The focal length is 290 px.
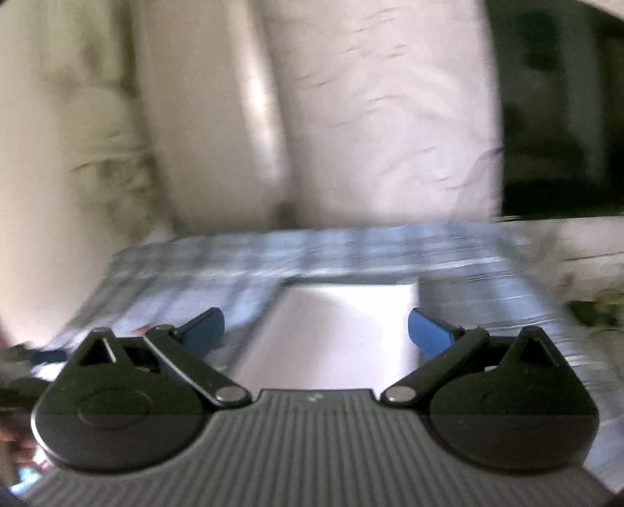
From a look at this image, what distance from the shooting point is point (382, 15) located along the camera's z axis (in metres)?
0.467

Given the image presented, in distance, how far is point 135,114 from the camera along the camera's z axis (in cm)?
59.7

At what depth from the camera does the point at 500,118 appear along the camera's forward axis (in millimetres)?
443

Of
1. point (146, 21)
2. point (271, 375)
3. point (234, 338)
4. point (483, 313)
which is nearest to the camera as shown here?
point (271, 375)

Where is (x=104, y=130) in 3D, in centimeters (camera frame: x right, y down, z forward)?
(-51.8, -26.9, 53.2)

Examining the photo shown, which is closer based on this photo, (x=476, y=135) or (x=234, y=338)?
(x=234, y=338)

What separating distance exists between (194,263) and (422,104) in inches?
23.16

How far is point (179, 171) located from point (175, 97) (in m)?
0.195

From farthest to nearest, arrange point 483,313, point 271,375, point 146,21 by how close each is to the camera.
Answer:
point 146,21 → point 483,313 → point 271,375

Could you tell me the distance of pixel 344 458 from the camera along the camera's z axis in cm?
3.8

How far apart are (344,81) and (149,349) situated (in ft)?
2.042

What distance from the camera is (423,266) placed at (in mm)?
431

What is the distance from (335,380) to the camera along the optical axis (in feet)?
0.885

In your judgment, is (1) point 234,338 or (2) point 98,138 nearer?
(1) point 234,338

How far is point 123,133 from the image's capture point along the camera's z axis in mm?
573

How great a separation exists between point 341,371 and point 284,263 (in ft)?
0.878

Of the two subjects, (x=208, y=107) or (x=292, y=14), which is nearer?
(x=292, y=14)

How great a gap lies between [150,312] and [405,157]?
605mm

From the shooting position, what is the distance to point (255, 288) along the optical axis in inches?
17.98

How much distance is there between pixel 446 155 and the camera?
58.3 cm

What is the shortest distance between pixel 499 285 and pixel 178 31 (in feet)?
2.747

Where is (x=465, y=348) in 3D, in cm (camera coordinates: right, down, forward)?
(4.3, 3.1, 7.2)

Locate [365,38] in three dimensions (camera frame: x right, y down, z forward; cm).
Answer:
(10.4, -42.7, 50.2)
